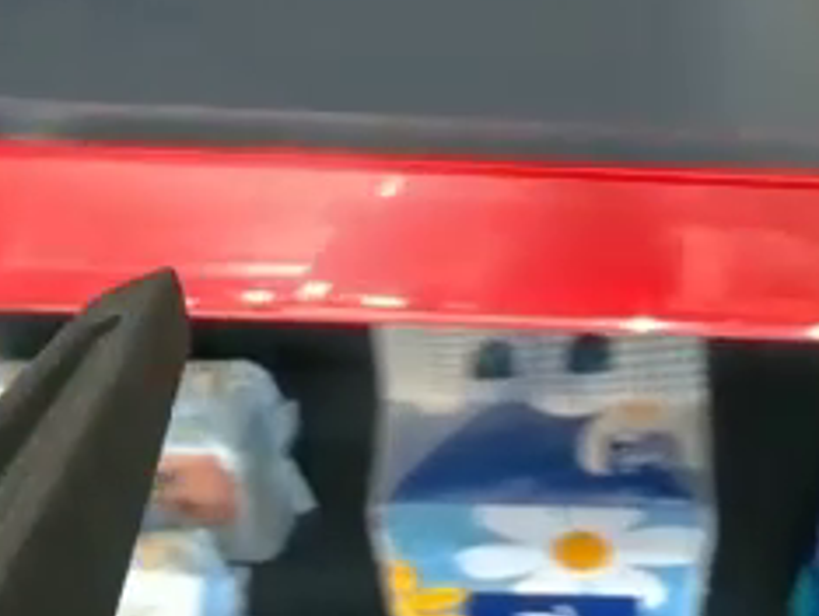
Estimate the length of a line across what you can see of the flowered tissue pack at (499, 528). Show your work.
Real span ≈ 13.7 cm
Endpoints: (372, 526), (711, 533)
Span in pixels = √((711 − 372)² + (533 − 526)²) = 339 px
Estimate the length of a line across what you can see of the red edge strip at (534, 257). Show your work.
Real span ≈ 3.5 cm
Endpoints: (532, 323), (538, 165)
Span in pixels = √((538 − 532)² + (323 − 165)²) = 158 px
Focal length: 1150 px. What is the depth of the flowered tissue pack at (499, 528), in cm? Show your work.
Distance = focal length × real span ÷ span in pixels = 1150 × 13.7 ÷ 339 = 46.5 cm
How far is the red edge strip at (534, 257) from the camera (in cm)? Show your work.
Distance = focal length × real span ÷ span in pixels = 1150 × 3.5 ÷ 158 = 25.5 cm
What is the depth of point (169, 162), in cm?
25.4
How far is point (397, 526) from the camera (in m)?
0.47
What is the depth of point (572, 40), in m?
0.29
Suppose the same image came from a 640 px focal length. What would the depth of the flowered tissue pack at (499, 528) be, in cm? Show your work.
Distance = focal length × real span ÷ span in pixels = 640 × 13.7 ÷ 339 = 25.9 cm
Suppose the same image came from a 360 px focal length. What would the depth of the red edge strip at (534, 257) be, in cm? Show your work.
Distance = focal length × real span ÷ span in pixels = 360 × 3.5 ÷ 158 = 8.0 cm
